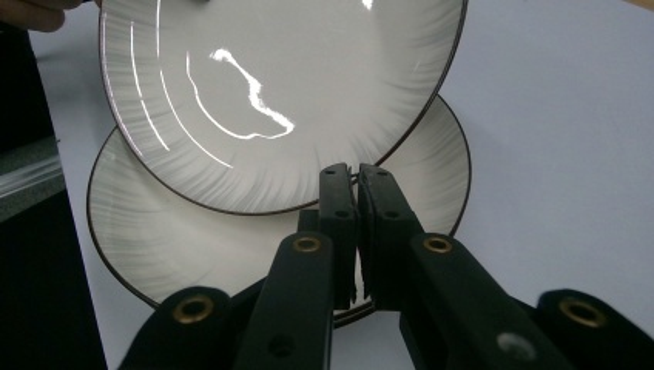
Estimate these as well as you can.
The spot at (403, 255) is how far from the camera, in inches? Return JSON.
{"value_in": 3.0}
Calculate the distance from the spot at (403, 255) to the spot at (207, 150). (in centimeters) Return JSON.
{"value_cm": 13.8}
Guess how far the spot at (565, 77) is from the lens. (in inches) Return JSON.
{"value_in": 10.0}
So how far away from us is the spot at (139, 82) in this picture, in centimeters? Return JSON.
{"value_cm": 18.2}
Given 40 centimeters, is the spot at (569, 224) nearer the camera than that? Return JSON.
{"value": true}
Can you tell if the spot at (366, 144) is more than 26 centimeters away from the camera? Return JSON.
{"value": false}
